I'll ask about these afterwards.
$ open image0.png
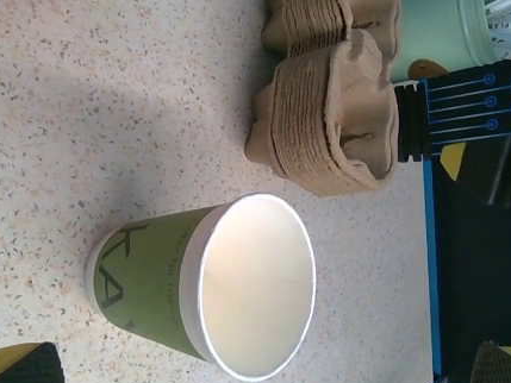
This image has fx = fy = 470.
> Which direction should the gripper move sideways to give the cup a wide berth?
right
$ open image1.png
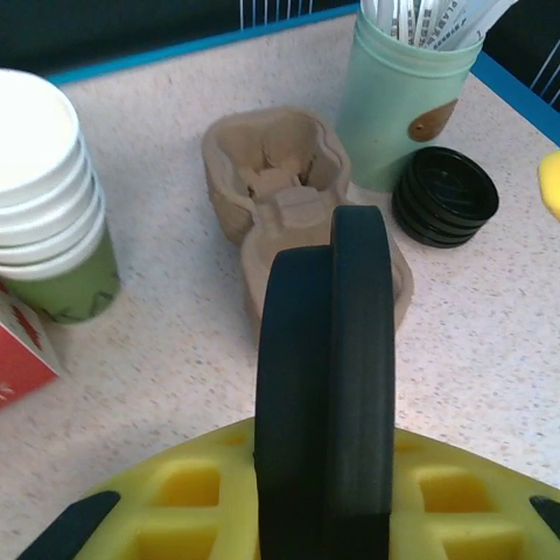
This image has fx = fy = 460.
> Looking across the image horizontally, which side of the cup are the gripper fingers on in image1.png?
left
